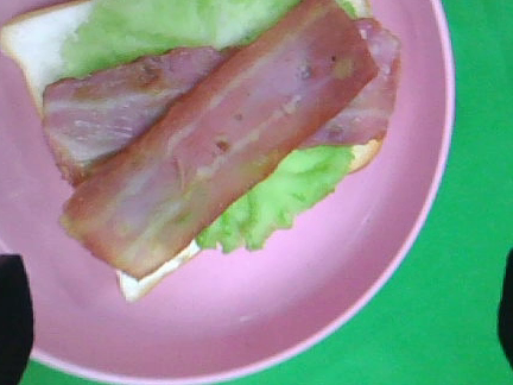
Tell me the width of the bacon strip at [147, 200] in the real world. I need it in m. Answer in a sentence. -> Edge to edge, the bacon strip at [147, 200] spans 0.042 m.
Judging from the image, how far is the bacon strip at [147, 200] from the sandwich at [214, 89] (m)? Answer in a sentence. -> The bacon strip at [147, 200] and the sandwich at [214, 89] sit about 0.046 m from each other.
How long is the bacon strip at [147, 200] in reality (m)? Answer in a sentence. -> In the real world, the longest dimension of the bacon strip at [147, 200] is about 0.125 m.
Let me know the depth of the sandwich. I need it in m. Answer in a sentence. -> In this image, the depth of the sandwich is roughly 0.207 m.
